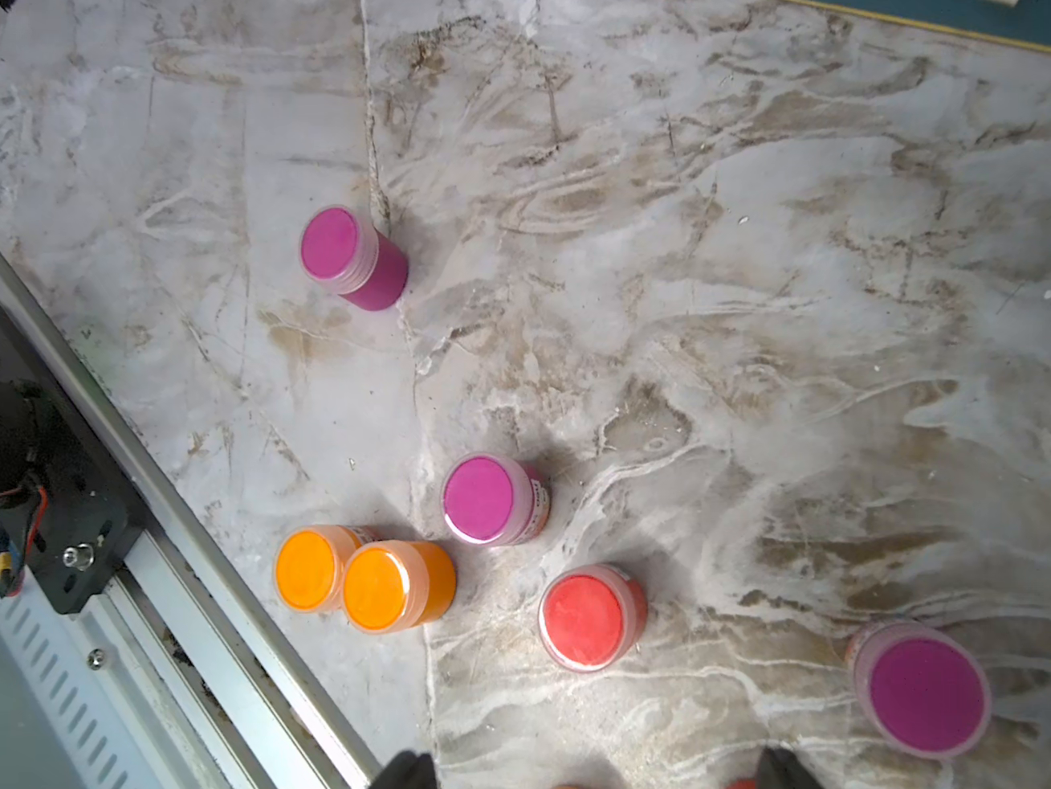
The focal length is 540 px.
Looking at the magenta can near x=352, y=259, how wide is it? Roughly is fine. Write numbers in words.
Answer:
thirty-two millimetres
